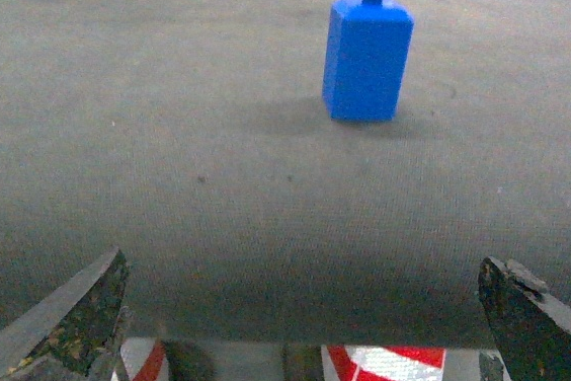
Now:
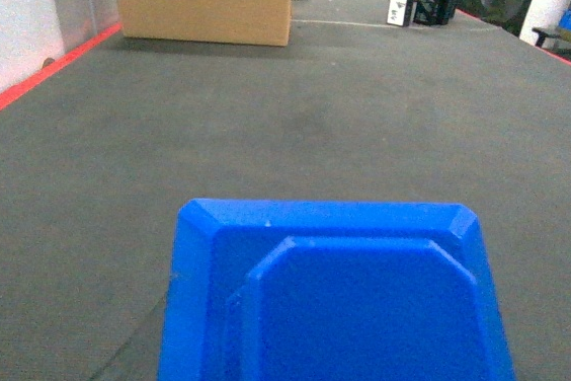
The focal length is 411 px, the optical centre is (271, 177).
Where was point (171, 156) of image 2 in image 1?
[162, 26]
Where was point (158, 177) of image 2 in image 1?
[146, 36]
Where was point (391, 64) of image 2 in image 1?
out of view
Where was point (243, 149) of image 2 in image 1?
[243, 24]
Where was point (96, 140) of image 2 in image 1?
[79, 18]
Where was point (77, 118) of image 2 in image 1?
[59, 6]
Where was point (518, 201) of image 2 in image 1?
[559, 57]
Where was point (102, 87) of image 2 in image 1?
out of view
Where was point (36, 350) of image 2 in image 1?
out of view
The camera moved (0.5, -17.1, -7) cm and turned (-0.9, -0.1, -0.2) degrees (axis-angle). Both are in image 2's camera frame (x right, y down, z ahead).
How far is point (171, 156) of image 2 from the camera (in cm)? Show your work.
Match in image 1: (162, 26)
Lens distortion: small
Corrected for the turn = (162, 26) rotated by (0.9, 0.1, 0.2) degrees = (163, 18)
Disparity in y = 18 - 156 = -138 px
Pixels from centre = 18 - 177 = -159 px
Depth = (focal length · move down - pixels from centre · move ahead) / disparity = (411 · (-17.1) - (-159) · (-7)) / (-138) = (-7028.1 - 1113) / (-138) = -8141.1 / (-138) = 59.0 cm
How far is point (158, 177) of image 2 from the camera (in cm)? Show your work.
Match in image 1: (146, 36)
Lens distortion: small
Corrected for the turn = (146, 36) rotated by (0.9, 0.1, 0.2) degrees = (147, 28)
Disparity in y = 28 - 177 = -149 px
Pixels from centre = 28 - 177 = -149 px
Depth = (focal length · move down - pixels from centre · move ahead) / disparity = (411 · (-17.1) - (-149) · (-7)) / (-149) = (-7028.1 - 1043) / (-149) = -8071.1 / (-149) = 54.2 cm
